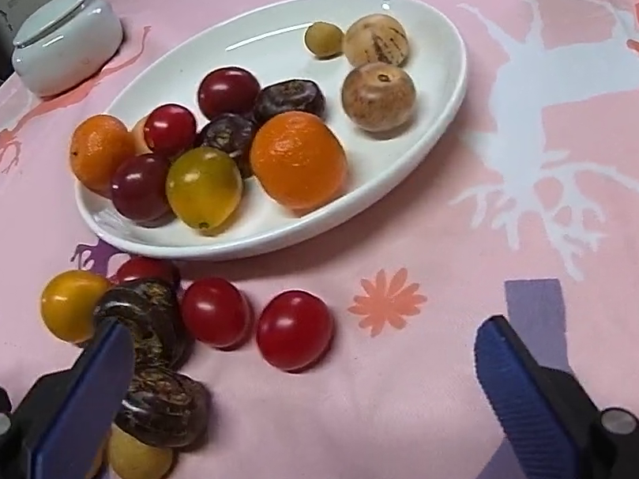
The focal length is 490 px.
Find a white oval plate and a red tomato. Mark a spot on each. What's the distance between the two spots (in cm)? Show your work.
White oval plate: at (263, 39), depth ≈ 37.4 cm
Red tomato: at (294, 328), depth ≈ 18.2 cm
Difference in the image plane ≈ 17.7 cm
Depth difference = 37.4 - 18.2 = 19.2 cm
Total distance = √(difference in the image plane² + depth difference²) = √(17.7² + 19.2²) = 26.1 cm
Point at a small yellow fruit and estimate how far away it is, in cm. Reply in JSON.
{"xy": [140, 464], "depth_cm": 16.3}
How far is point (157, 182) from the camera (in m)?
0.253
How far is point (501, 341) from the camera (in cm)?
10.2
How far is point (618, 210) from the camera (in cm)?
18.6
